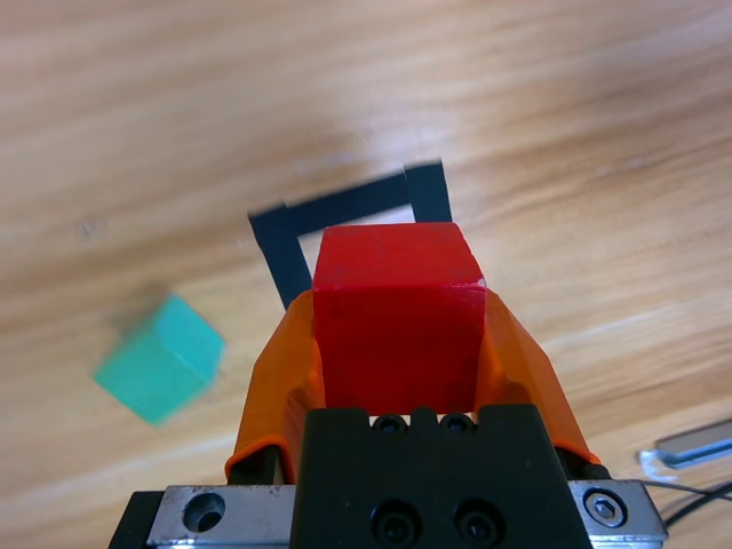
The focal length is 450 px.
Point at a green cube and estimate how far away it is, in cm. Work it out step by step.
Position in the image: (164, 366)
Endpoints: (125, 404), (206, 323)
Size in the image = sqrt((206 - 125)^2 + (404 - 323)^2) = 115 px
True size: about 5.5 cm
Depth = focal length * true size / size in the image = 450 * 5.5 / 115 = 21.5 cm
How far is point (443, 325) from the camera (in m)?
0.108
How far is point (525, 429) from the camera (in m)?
0.071
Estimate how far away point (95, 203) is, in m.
0.217
